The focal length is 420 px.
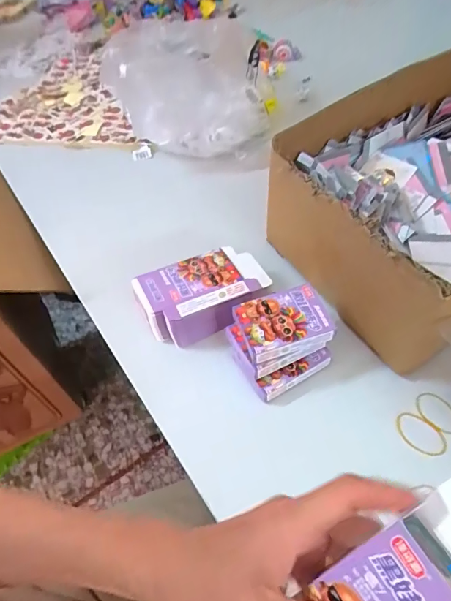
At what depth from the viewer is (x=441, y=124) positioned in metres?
0.569

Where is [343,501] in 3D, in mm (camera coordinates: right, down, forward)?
(58, 99, 208)

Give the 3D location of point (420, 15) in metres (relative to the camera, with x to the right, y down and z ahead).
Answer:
(0.475, -0.695, 1.034)

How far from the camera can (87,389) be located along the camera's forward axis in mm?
1218

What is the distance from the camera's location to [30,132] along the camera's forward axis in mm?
738

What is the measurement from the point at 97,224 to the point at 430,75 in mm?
599

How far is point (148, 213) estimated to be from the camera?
0.785 m

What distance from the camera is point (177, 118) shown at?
663 mm

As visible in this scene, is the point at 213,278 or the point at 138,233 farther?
the point at 138,233

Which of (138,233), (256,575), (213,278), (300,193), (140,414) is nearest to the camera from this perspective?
(256,575)

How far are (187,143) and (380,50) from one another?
72.0 centimetres

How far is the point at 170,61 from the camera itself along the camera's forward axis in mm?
730

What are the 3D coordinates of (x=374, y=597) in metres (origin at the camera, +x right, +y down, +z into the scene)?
(0.068, 0.135, 0.192)

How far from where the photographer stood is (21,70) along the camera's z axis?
898 millimetres

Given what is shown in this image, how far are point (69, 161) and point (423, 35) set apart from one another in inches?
37.40

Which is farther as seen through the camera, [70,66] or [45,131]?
[70,66]

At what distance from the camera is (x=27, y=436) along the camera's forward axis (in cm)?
93.5

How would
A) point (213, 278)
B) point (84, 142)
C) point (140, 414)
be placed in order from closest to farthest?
point (213, 278), point (84, 142), point (140, 414)

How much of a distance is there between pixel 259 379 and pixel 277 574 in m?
0.247

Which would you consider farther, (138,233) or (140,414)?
(140,414)

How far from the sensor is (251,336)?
43.5cm

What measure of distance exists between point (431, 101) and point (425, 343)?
38.3 cm

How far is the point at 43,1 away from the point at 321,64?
0.707 m
